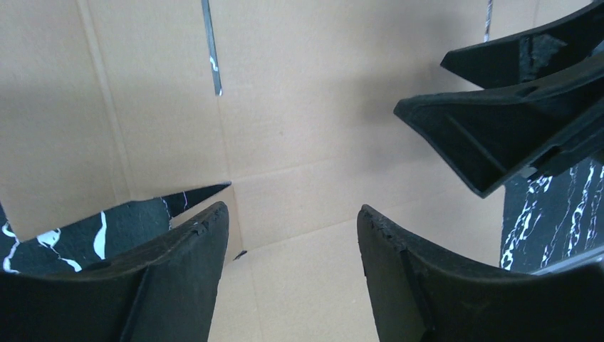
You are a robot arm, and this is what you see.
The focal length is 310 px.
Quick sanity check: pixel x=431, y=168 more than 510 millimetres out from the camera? No
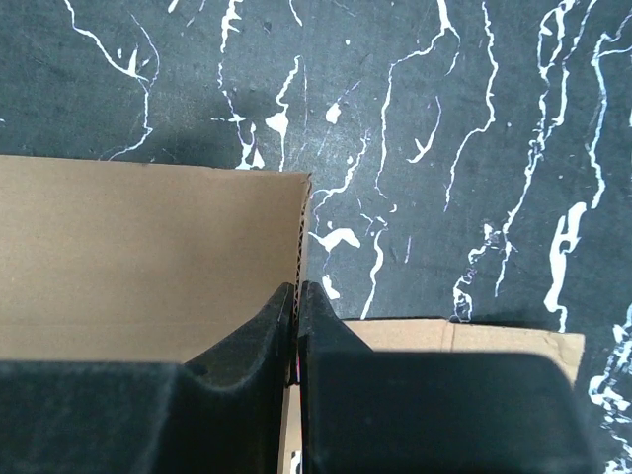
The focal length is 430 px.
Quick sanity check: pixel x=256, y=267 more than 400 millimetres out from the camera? No
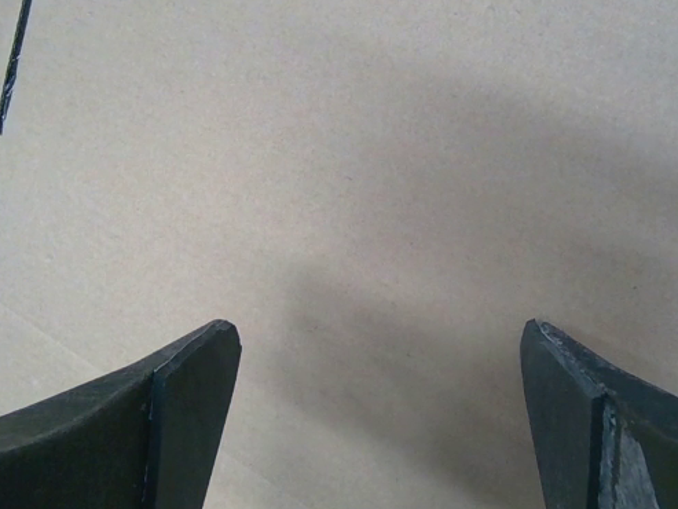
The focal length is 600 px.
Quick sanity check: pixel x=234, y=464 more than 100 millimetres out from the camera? Yes
